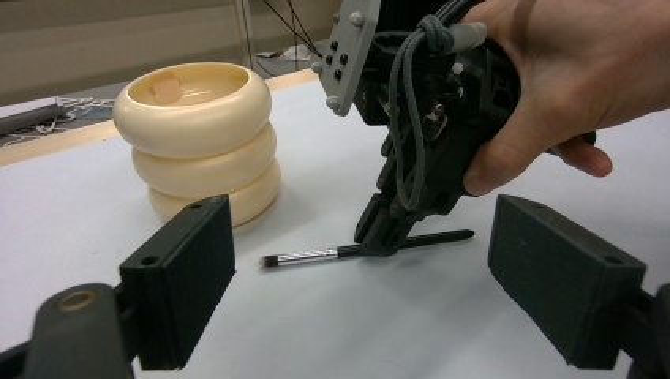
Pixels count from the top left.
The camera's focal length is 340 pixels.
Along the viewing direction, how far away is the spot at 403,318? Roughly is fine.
20 cm
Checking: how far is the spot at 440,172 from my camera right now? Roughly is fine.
17 cm
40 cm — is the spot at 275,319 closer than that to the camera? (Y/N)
Y
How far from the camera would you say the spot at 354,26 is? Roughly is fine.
15 cm
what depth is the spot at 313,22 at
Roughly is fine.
174 cm
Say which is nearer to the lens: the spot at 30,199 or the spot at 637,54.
The spot at 637,54
